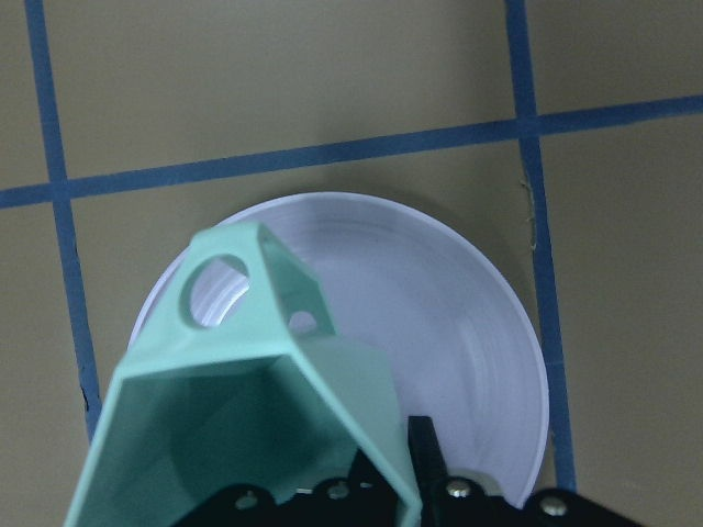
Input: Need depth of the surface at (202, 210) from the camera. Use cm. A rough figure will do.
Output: Somewhere near 26 cm.
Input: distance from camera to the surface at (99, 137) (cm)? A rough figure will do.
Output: The depth is 26 cm.
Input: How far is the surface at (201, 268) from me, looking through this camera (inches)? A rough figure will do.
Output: 6 in, roughly.
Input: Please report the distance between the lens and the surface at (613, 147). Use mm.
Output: Roughly 243 mm.
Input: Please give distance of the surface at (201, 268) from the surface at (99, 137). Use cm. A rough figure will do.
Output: About 16 cm, straight-line.
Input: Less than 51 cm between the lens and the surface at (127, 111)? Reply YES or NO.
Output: YES
